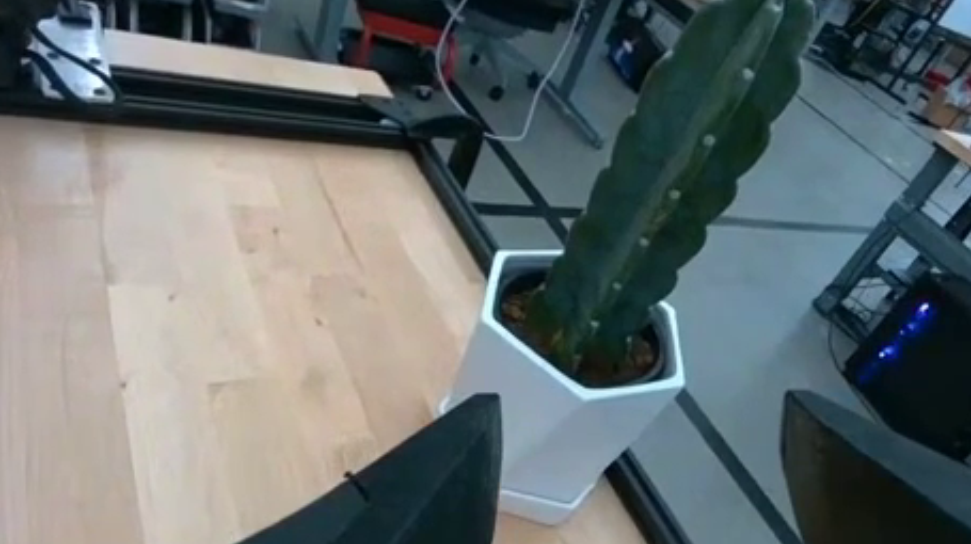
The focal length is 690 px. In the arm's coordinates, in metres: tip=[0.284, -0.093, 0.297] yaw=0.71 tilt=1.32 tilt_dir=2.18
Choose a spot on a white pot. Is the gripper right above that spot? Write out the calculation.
White pot: pixel (572, 425)
Going straight down, the gripper lands: below the image
Gap right in the image ≈ 0.068 m
Gap up in the image ≈ 0.202 m
Image right, in the arm's axes = (cos(yaw), sin(yaw)) = (cos(0.71), sin(0.71)) = (0.758, 0.652)
Image up, in the arm's axes = (-sin(yaw), cos(yaw)) = (-0.652, 0.758)
Move = gap right * image right + gap up * image up = 0.068 * (0.758, 0.652) + 0.202 * (-0.652, 0.758) = (-0.080, 0.197) m
New position = tip + move = (0.284, -0.093) + (-0.080, 0.197) = (0.204, 0.104) m
Distance to move = sqrt((-0.080)^2 + 0.197^2) = 0.213 m
Lined up (within 0.02 m)? 0.213 >= 0.02, so no
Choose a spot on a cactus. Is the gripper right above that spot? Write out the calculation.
Cactus: pixel (720, 88)
Going straight down, the gripper lands: below the image
Gap right in the image ≈ 0.066 m
Gap up in the image ≈ 0.245 m
Image right, in the arm's axes = (cos(yaw), sin(yaw)) = (cos(0.71), sin(0.71)) = (0.758, 0.652)
Image up, in the arm's axes = (-sin(yaw), cos(yaw)) = (-0.652, 0.758)
Move = gap right * image right + gap up * image up = 0.066 * (0.758, 0.652) + 0.245 * (-0.652, 0.758) = (-0.110, 0.229) m
New position = tip + move = (0.284, -0.093) + (-0.110, 0.229) = (0.174, 0.136) m
Distance to move = sqrt((-0.110)^2 + 0.229^2) = 0.254 m
Lined up (within 0.02 m)? 0.254 >= 0.02, so no
